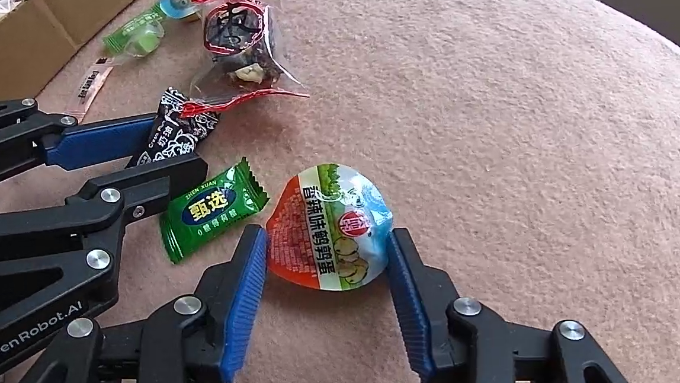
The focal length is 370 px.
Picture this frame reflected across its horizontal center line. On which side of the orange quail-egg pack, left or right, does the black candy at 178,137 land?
Left

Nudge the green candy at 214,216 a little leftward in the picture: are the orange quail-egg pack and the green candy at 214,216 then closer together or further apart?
Further apart

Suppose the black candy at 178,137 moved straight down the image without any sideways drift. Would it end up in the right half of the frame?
No

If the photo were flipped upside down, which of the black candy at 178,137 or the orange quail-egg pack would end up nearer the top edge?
The orange quail-egg pack

